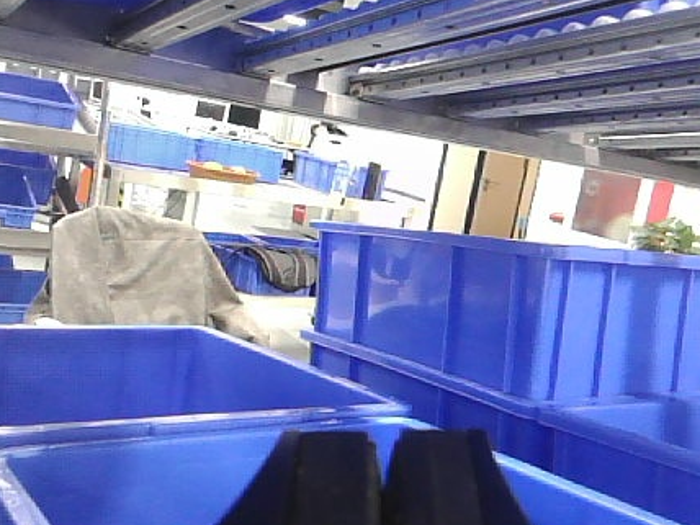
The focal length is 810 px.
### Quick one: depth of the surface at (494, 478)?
10.5 cm or so.

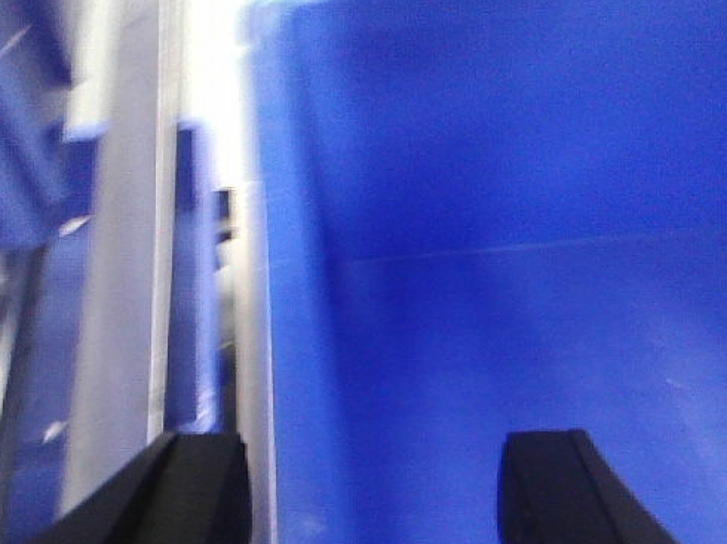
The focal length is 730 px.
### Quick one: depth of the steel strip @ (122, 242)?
39.4 cm or so.

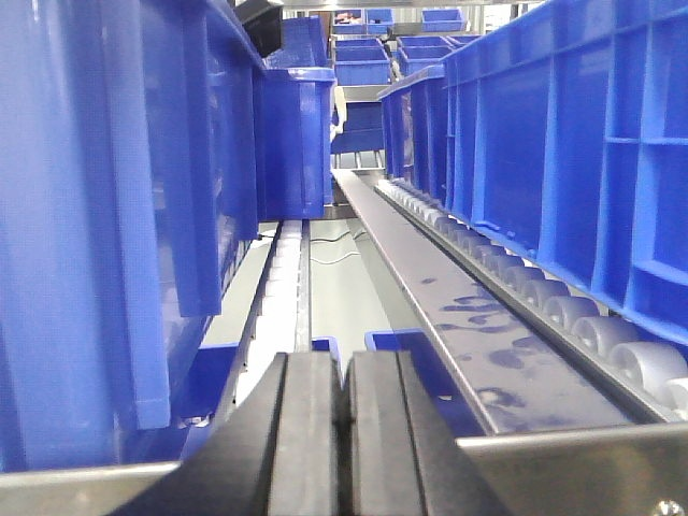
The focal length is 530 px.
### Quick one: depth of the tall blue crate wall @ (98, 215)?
16.4 cm or so.

